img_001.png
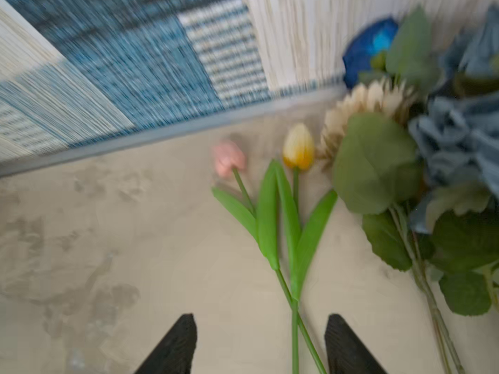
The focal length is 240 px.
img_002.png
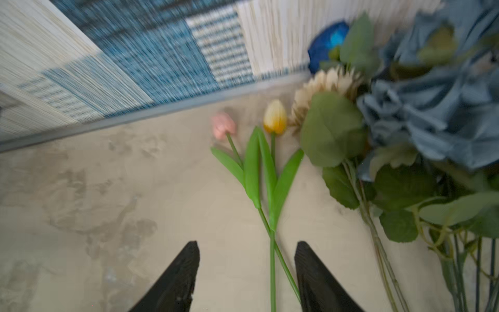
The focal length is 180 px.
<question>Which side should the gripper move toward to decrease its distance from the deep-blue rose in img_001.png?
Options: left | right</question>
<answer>right</answer>
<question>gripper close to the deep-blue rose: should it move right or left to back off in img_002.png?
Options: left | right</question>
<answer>left</answer>
